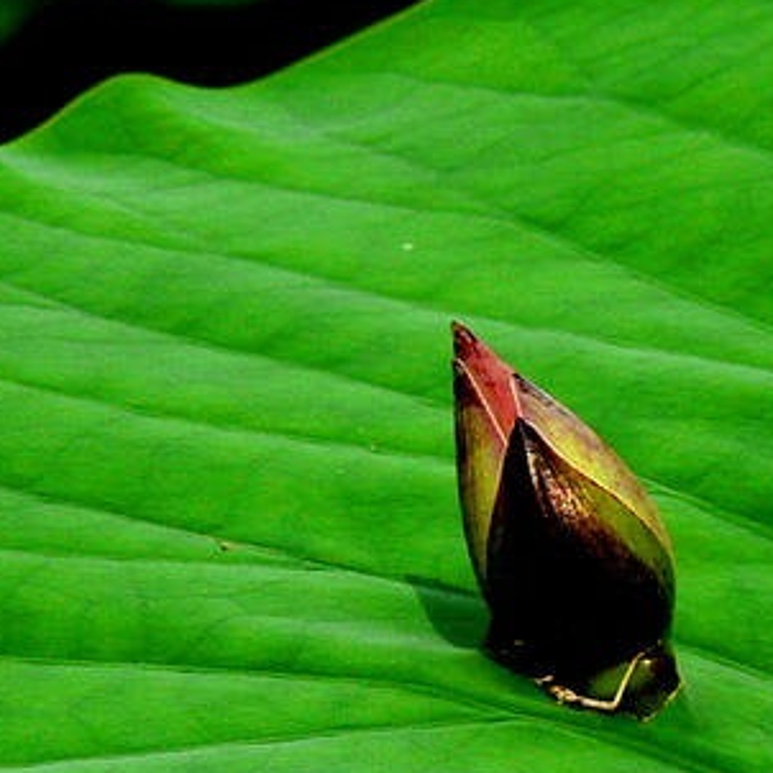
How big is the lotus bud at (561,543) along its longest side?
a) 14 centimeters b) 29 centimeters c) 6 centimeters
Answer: c
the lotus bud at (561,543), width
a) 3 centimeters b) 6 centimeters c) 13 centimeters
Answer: a
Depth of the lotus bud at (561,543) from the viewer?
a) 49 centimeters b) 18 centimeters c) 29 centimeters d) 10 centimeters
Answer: a
